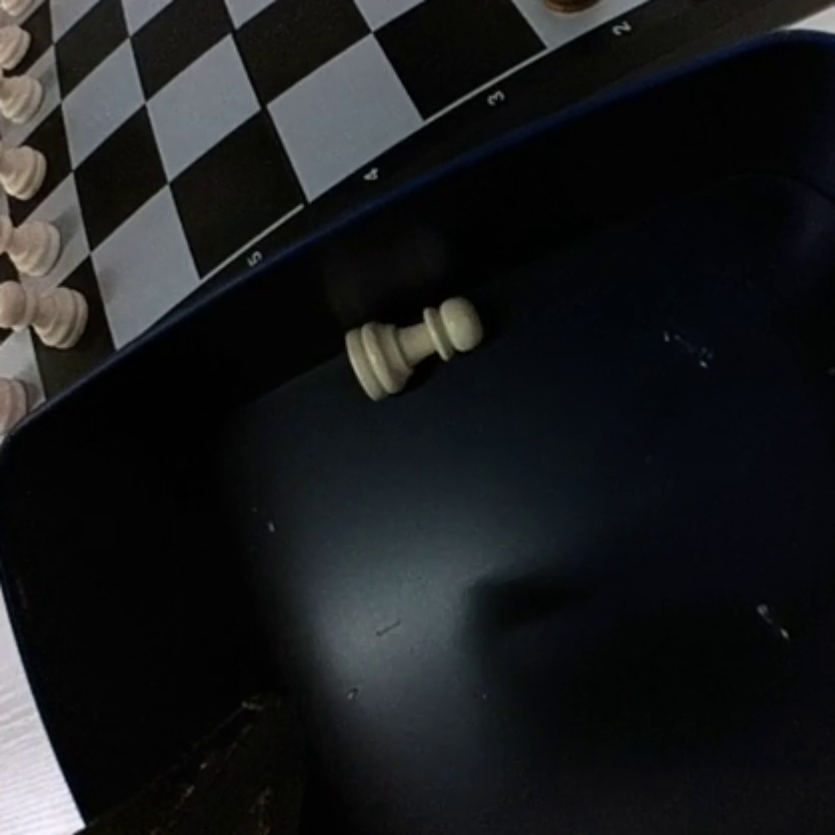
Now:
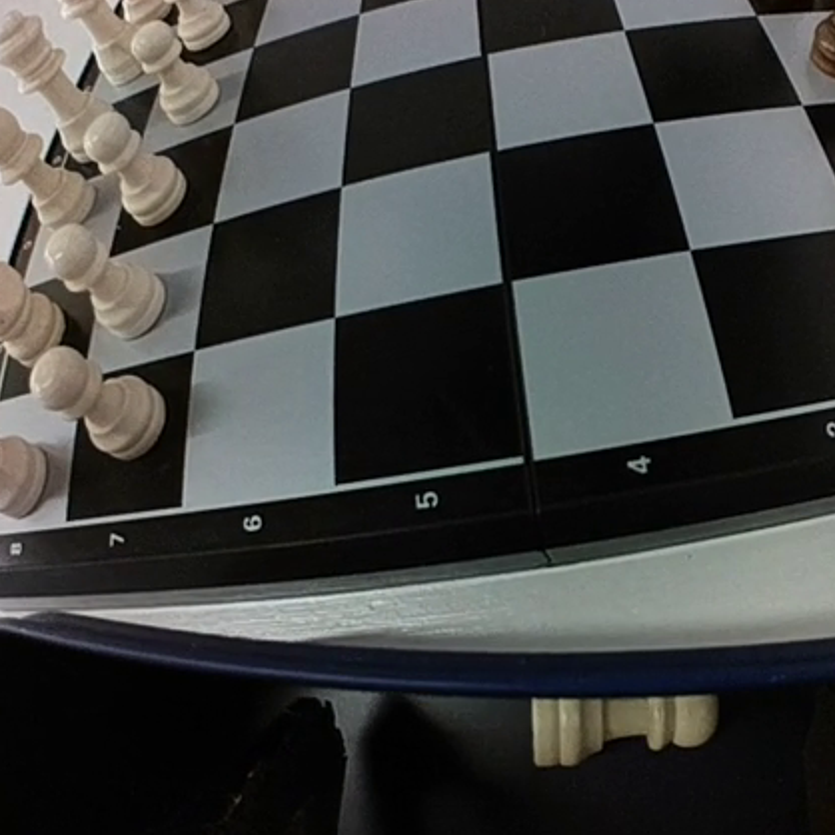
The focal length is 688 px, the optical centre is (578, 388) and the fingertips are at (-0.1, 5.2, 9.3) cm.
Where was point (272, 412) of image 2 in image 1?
[150, 261]
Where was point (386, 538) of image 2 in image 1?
[234, 285]
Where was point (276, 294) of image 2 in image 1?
[128, 190]
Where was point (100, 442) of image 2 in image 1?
[49, 339]
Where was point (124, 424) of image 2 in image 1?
[61, 318]
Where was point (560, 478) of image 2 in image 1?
[327, 205]
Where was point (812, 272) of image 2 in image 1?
[459, 8]
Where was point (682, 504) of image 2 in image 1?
[405, 186]
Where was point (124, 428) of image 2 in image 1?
[62, 320]
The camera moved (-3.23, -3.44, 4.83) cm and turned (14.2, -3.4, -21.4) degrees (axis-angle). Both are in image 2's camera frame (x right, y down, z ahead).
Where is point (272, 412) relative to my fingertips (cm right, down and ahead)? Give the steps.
Match in image 1: (150, 261)
Lens distortion: too large to triangulate
Depth by eye ≈ 11.3 cm
Right of the camera ≈ -5.4 cm
Down from the camera ≈ 0.4 cm
Offset = (right, down, depth) − fingertips = (-5.4, 0.4, 11.3) − (-0.1, 5.2, 9.3) = (-5.3, -4.8, 2.0) cm
Would closing now pinch that exact spot? no
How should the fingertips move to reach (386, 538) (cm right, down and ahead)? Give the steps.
Match in image 1: (234, 285)
Lens distortion: too large to triangulate
Depth by eye ≈ 10.3 cm
Right of the camera = (x − centre x) × depth ÷ focal length = (386 − 578) × 10.3 ÷ 688 = -2.9 cm
Down from the camera = (y − centre y) × depth ÷ focal length = (538 − 388) × 10.3 ÷ 688 = 2.2 cm
Offset = (right, down, depth) − fingertips = (-2.9, 2.2, 10.3) − (-0.1, 5.2, 9.3) = (-2.8, -3.0, 1.0) cm
Would closing now pinch that exact spot? no
